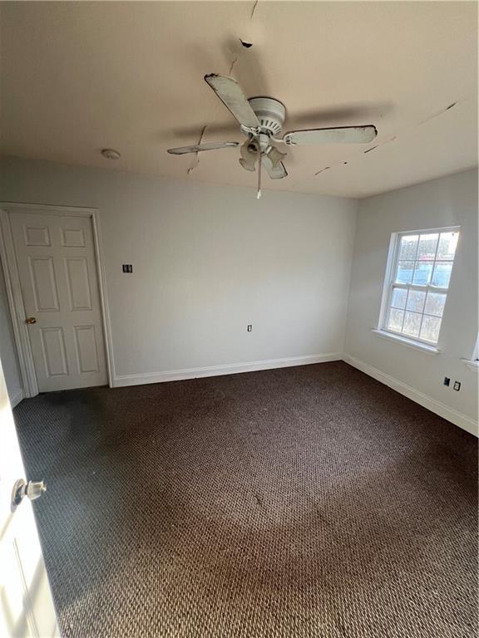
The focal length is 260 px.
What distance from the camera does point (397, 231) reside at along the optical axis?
10.4 feet

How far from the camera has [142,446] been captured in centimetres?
221

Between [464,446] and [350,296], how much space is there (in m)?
2.27

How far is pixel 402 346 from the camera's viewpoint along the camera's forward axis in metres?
3.15

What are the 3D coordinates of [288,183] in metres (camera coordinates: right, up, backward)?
(0.57, 1.60, -3.02)

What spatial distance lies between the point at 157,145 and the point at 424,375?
3528 millimetres

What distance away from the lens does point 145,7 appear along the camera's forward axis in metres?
0.98

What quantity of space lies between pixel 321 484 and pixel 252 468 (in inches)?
20.4

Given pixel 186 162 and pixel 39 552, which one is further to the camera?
pixel 186 162

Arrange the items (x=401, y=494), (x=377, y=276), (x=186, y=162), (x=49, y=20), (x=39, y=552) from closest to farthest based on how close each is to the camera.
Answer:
(x=39, y=552) < (x=49, y=20) < (x=401, y=494) < (x=186, y=162) < (x=377, y=276)

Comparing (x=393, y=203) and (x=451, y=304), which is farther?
(x=393, y=203)

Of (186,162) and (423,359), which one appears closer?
(186,162)

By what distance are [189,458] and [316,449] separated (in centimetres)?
109

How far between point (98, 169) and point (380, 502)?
3.82 meters

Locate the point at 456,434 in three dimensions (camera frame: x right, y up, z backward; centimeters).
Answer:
(208, -110, -246)

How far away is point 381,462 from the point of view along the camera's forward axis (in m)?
2.11

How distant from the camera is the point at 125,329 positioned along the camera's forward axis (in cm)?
309

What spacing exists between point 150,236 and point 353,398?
3.03 meters

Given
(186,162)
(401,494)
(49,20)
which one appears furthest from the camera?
(186,162)

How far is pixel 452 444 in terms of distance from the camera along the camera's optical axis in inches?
91.6

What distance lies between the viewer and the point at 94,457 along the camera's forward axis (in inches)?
81.7

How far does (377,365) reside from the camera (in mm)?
3514

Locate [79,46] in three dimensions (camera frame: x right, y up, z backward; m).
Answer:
(-0.72, 1.22, -1.15)
